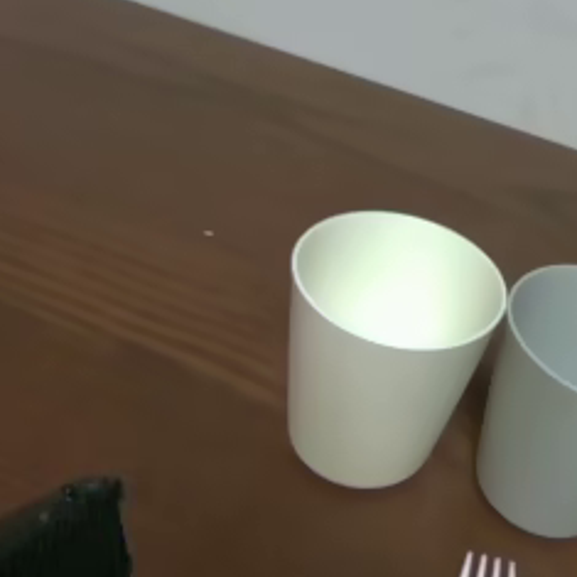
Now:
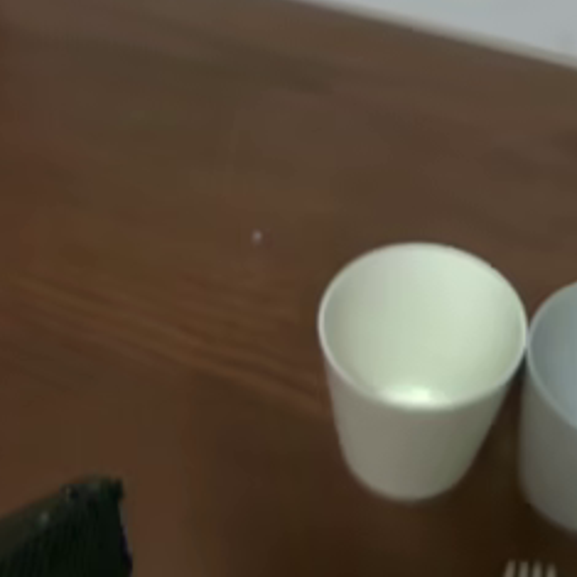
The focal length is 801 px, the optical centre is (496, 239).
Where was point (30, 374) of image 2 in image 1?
out of view
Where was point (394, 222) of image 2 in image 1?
hidden
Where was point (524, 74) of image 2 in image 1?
[485, 136]
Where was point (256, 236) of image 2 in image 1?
[208, 233]
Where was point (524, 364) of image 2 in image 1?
[503, 323]
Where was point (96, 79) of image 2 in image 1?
[54, 81]
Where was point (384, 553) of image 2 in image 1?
[326, 540]
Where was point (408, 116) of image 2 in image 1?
[371, 154]
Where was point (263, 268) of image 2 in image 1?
[213, 262]
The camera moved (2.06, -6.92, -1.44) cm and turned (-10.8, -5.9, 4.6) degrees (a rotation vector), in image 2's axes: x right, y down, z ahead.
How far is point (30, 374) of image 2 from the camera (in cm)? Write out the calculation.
Match in image 1: out of view, so can't triangulate
Depth ~ 34.6 cm
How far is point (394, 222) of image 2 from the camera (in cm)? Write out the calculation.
Match in image 1: hidden, so can't triangulate
Depth ~ 45.4 cm
